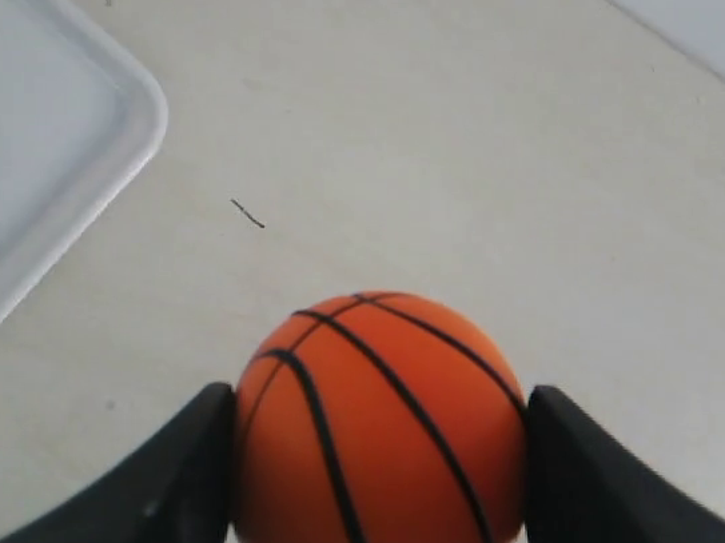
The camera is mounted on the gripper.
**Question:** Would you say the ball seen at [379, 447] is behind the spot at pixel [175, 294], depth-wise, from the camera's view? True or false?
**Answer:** false

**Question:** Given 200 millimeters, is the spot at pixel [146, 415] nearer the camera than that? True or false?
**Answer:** false

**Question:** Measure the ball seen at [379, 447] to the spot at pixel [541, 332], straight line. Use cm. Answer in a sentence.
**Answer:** The distance from the ball seen at [379, 447] to the spot at pixel [541, 332] is 32.6 centimeters.

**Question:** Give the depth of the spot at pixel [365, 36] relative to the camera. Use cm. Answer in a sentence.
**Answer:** The camera sees the spot at pixel [365, 36] at a depth of 37.4 centimeters.

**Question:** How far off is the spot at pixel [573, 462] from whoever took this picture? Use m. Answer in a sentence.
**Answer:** Looking through the camera, the spot at pixel [573, 462] is about 0.093 meters away.

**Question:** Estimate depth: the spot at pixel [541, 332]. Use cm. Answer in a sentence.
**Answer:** In camera coordinates, the spot at pixel [541, 332] has a depth of 40.4 centimeters.

